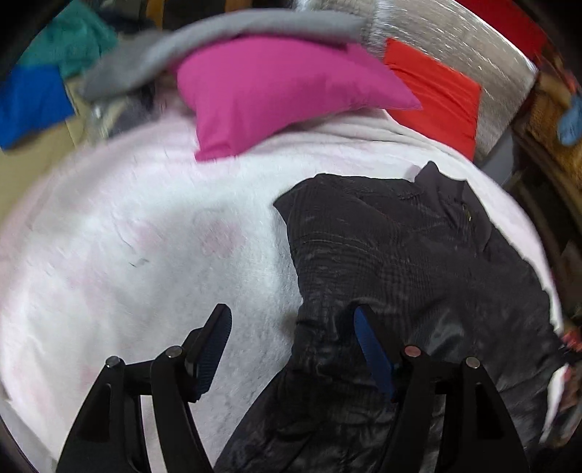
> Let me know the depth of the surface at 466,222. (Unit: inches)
9.7 in
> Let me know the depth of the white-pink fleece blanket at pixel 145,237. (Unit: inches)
7.2 in
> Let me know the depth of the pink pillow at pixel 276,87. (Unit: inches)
8.4 in
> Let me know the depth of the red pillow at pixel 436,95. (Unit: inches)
18.4 in
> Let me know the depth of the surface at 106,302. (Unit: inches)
5.6 in
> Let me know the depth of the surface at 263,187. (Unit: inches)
9.3 in
